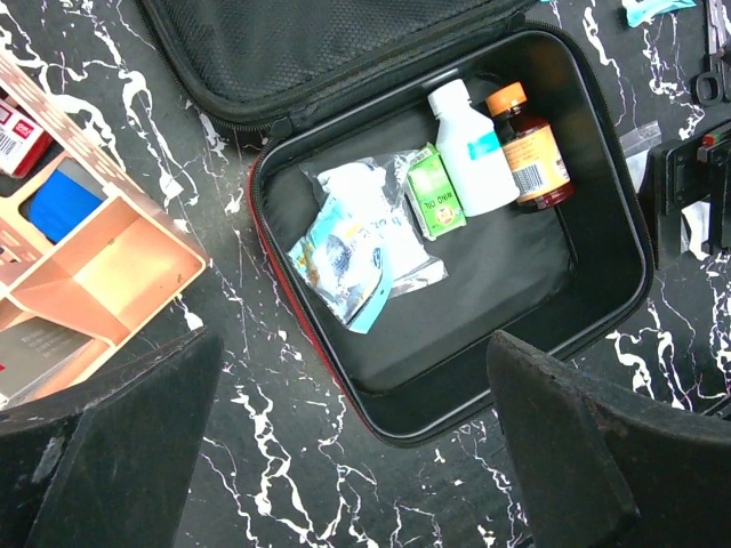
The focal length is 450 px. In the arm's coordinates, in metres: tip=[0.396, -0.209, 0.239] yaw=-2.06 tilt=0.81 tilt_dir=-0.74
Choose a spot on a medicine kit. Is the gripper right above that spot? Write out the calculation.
Medicine kit: at (334, 79)
Going straight down, the gripper lands at: (300, 286)
Error right in the picture ≈ 0.018 m
Error up in the picture ≈ 0.122 m
Picture right, in the arm's axes = (cos(yaw), sin(yaw)) = (cos(-2.06), sin(-2.06)) = (-0.470, -0.883)
Picture up, in the arm's axes = (-sin(yaw), cos(yaw)) = (0.883, -0.470)
Move = error right × picture right + error up × picture up = 0.018 × (-0.470, -0.883) + 0.122 × (0.883, -0.470) = (0.099, -0.073) m
Goal = tip + move = (0.396, -0.209) + (0.099, -0.073) = (0.495, -0.282) m
Distance to move = √(0.099² + (-0.073)²) = 0.123 m
Lined up (within 0.02 m)? 0.123 ≥ 0.02, so no
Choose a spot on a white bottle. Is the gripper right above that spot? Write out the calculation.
White bottle: at (468, 145)
Going straight down, the gripper lands at: (300, 286)
Error right in the picture ≈ 0.130 m
Error up in the picture ≈ 0.099 m
Picture right, in the arm's axes = (cos(yaw), sin(yaw)) = (cos(-2.06), sin(-2.06)) = (-0.470, -0.883)
Picture up, in the arm's axes = (-sin(yaw), cos(yaw)) = (0.883, -0.470)
Move = error right × picture right + error up × picture up = 0.130 × (-0.470, -0.883) + 0.099 × (0.883, -0.470) = (0.026, -0.161) m
Goal = tip + move = (0.396, -0.209) + (0.026, -0.161) = (0.422, -0.370) m
Distance to move = √(0.026² + (-0.161)²) = 0.163 m
Lined up (within 0.02 m)? 0.163 ≥ 0.02, so no
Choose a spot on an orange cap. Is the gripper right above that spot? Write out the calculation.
Orange cap: at (511, 96)
Going straight down, the gripper lands at: (300, 286)
Error right in the picture ≈ 0.168 m
Error up in the picture ≈ 0.139 m
Picture right, in the arm's axes = (cos(yaw), sin(yaw)) = (cos(-2.06), sin(-2.06)) = (-0.470, -0.883)
Picture up, in the arm's axes = (-sin(yaw), cos(yaw)) = (0.883, -0.470)
Move = error right × picture right + error up × picture up = 0.168 × (-0.470, -0.883) + 0.139 × (0.883, -0.470) = (0.044, -0.214) m
Goal = tip + move = (0.396, -0.209) + (0.044, -0.214) = (0.440, -0.423) m
Distance to move = √(0.044² + (-0.214)²) = 0.218 m
Lined up (within 0.02 m)? 0.218 ≥ 0.02, so no
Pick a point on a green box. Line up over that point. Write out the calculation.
Green box: at (430, 191)
Going straight down, the gripper lands at: (300, 286)
Error right in the picture ≈ 0.107 m
Error up in the picture ≈ 0.066 m
Picture right, in the arm's axes = (cos(yaw), sin(yaw)) = (cos(-2.06), sin(-2.06)) = (-0.470, -0.883)
Picture up, in the arm's axes = (-sin(yaw), cos(yaw)) = (0.883, -0.470)
Move = error right × picture right + error up × picture up = 0.107 × (-0.470, -0.883) + 0.066 × (0.883, -0.470) = (0.008, -0.126) m
Goal = tip + move = (0.396, -0.209) + (0.008, -0.126) = (0.404, -0.335) m
Distance to move = √(0.008² + (-0.126)²) = 0.126 m
Lined up already (within 0.02 m)? 0.126 ≥ 0.02, so no
